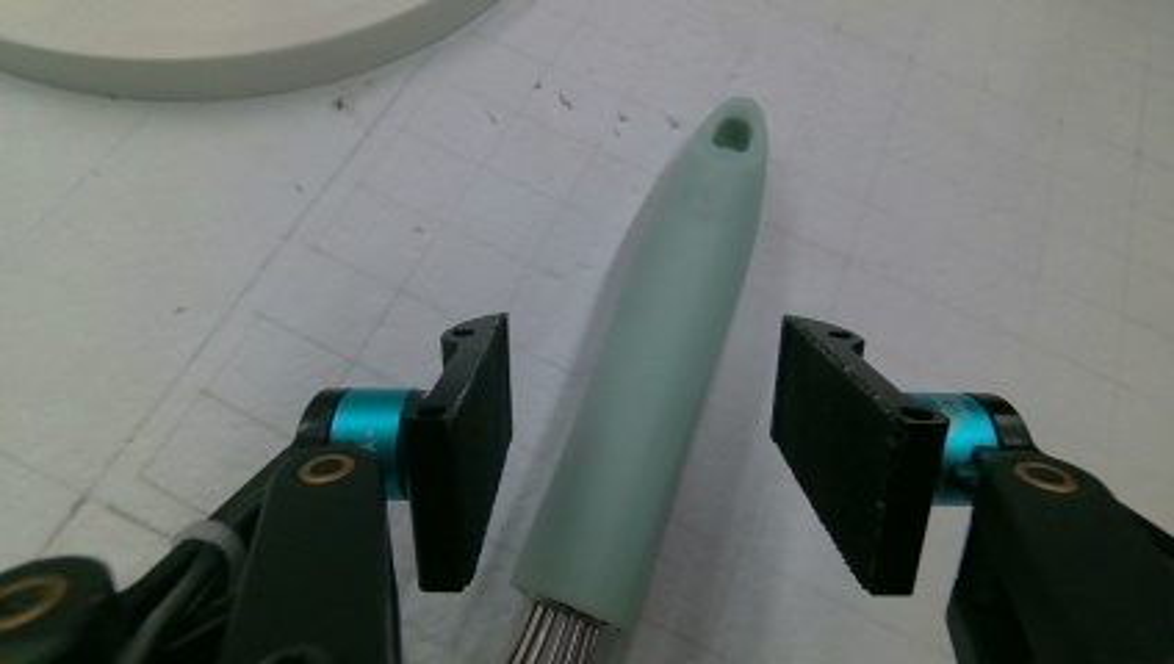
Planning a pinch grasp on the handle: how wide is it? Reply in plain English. The estimated width of the handle is 2.3 cm.
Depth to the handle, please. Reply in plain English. In this image, the depth of the handle is roughly 11.6 cm.
